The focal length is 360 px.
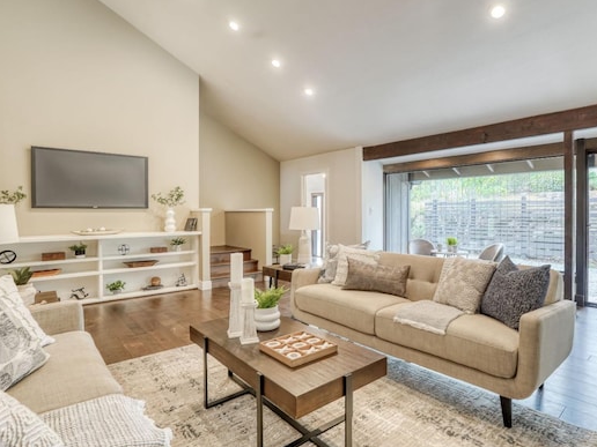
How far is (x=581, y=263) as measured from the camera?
4.48 m

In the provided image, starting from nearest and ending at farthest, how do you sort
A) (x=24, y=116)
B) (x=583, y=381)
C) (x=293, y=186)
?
(x=583, y=381)
(x=24, y=116)
(x=293, y=186)

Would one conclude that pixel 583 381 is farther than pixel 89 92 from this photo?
No

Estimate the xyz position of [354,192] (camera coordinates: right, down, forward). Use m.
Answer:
(1.07, -0.58, 6.71)

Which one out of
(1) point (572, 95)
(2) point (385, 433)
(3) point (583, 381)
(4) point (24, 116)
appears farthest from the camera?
(4) point (24, 116)

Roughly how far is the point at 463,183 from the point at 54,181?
20.6 feet

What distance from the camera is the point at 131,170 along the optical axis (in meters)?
5.56

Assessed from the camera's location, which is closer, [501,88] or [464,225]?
[501,88]

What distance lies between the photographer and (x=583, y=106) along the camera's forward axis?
3.93m

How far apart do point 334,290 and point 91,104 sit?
14.4ft

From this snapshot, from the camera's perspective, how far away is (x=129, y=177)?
218 inches

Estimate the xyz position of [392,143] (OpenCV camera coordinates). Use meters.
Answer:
(1.63, -1.37, 6.12)

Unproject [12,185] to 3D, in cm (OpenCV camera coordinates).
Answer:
(-358, -48, 487)

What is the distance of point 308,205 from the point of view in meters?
7.98

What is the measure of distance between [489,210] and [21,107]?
6.92 m

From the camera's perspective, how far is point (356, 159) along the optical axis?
669cm

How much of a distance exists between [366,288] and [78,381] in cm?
221

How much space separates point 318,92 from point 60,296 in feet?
14.7

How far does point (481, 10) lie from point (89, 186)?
522 centimetres

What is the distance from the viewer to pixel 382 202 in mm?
7050

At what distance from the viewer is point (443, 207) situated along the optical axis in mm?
6541

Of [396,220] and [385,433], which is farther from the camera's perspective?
[396,220]

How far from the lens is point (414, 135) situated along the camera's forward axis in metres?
5.75
